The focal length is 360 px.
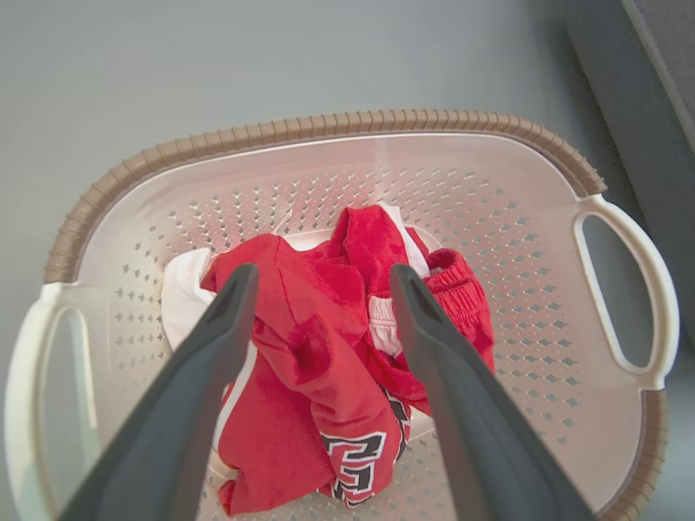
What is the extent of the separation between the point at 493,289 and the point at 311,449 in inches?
7.33

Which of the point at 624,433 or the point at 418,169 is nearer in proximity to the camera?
the point at 624,433

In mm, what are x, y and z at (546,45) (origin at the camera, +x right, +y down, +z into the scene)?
(240, -259, 416)

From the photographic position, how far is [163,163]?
0.156 metres

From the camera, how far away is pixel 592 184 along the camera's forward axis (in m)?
0.201

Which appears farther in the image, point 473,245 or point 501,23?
point 501,23

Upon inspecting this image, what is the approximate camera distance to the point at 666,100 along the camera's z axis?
0.319 metres

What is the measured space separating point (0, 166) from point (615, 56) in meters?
0.598

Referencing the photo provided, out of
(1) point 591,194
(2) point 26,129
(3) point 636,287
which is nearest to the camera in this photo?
(1) point 591,194

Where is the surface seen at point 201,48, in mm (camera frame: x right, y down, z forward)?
(-140, -204, 325)

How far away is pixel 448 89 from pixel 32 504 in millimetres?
430

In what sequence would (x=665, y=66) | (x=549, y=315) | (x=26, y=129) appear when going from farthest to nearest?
1. (x=665, y=66)
2. (x=26, y=129)
3. (x=549, y=315)

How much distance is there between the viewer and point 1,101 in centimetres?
27.9

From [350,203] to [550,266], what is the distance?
0.479 ft

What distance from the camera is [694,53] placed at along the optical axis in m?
0.280

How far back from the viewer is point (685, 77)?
0.294 metres

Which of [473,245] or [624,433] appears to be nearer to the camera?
[624,433]

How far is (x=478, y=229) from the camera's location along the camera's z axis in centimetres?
28.5

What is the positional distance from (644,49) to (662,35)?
0.022m

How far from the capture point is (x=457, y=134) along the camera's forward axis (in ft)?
0.728

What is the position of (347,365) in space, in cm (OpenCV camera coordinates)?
(0.0, 5.0, 17.1)

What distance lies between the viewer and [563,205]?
221 mm

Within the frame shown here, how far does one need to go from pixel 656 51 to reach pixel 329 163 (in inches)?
13.40
